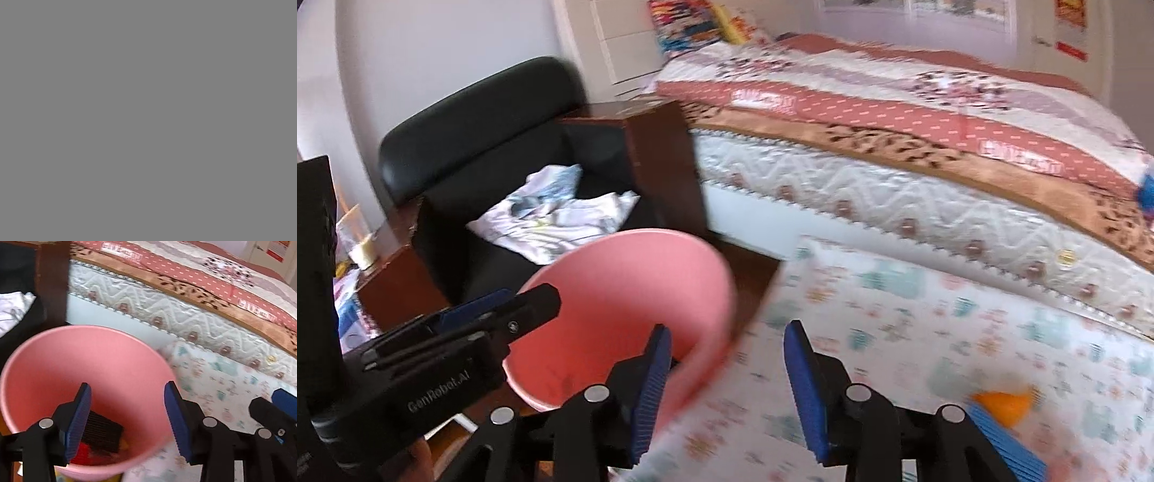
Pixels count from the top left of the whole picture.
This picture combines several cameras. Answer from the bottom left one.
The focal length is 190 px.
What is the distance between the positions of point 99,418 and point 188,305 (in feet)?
1.73

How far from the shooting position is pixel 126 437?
1.168ft

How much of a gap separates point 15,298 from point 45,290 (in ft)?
0.48

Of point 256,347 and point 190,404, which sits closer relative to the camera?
point 190,404

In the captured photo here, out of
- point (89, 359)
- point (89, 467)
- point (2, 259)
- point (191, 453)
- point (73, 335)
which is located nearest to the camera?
point (191, 453)

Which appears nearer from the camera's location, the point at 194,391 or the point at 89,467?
the point at 89,467

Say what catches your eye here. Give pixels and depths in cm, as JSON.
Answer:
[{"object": "pink bin", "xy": [56, 370], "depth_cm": 28.9}]

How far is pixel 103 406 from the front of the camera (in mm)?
379

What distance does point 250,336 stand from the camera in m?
0.69

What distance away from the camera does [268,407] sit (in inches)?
4.90

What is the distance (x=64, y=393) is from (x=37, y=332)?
17.93 inches

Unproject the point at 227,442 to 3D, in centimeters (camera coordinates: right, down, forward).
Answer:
(3.4, 3.5, 7.1)

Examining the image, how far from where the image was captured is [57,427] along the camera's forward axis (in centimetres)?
7.7

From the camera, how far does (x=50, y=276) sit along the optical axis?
0.62 meters

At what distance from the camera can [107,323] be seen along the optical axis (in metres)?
0.84

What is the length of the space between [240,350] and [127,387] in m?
0.58

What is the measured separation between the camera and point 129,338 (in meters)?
0.30

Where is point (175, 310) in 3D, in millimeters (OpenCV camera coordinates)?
(108, -194, 722)
